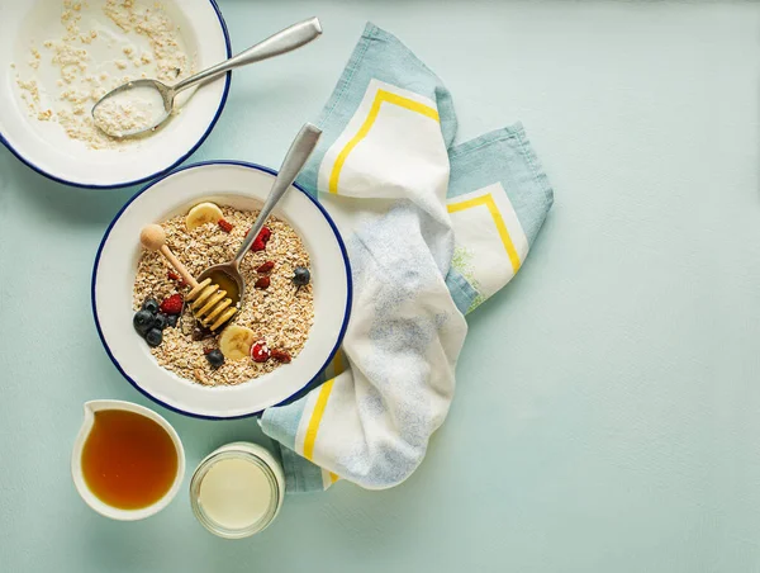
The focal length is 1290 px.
For this image, determine the depth of the bowl of oatmeal seen at (x=267, y=304). Tell me briefly.

I'd say 109.5 cm.

Depth to the small glass jar, please. Tell me briefly.

Its depth is about 107.2 cm.

Grasp planning: width of the bowl of oatmeal seen at (x=267, y=304)? Tell me briefly.

I'd say 21.6 cm.

gripper aperture needed for the wooden honey dipper? Tell me briefly.

Roughly 2.6 cm.

Any idea how far the bowl of oatmeal seen at (x=267, y=304) is from the wooden honey dipper seen at (x=202, y=292)? Tell me briefly.

Best guess: 5.7 cm.

Tell me if the small glass jar would slide into a 20 cm opening without touching the sides. Write 1 for yes and 0 for no.

1

Could you estimate how far the wooden honey dipper is from the camera? Tell me briefly.

The camera is 108.1 cm from the wooden honey dipper.

how long is the metal spoon in bowl seen at (x=161, y=96) actually, not in the image
Tell me briefly.

21.4 cm.

